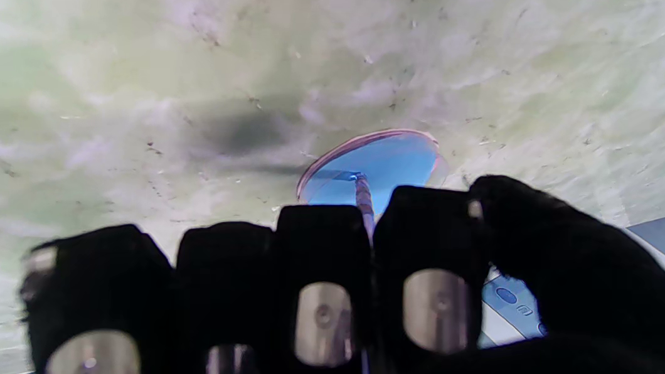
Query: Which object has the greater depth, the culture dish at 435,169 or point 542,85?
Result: the culture dish at 435,169
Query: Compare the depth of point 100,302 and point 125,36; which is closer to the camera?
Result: point 100,302
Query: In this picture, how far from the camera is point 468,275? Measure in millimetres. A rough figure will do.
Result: 79 mm
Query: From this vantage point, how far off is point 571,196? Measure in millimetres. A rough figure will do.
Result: 368 mm
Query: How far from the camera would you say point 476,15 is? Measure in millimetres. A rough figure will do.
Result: 131 mm
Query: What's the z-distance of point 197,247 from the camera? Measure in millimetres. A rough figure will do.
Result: 84 mm
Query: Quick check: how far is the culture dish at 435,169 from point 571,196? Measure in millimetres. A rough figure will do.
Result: 229 mm
